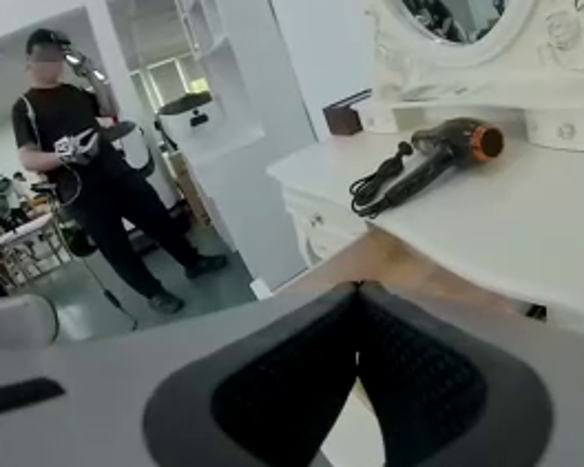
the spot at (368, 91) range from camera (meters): 1.03
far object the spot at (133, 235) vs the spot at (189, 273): spot at (133, 235)
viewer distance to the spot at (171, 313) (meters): 2.00
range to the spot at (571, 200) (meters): 0.34
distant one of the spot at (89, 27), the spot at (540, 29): spot at (89, 27)
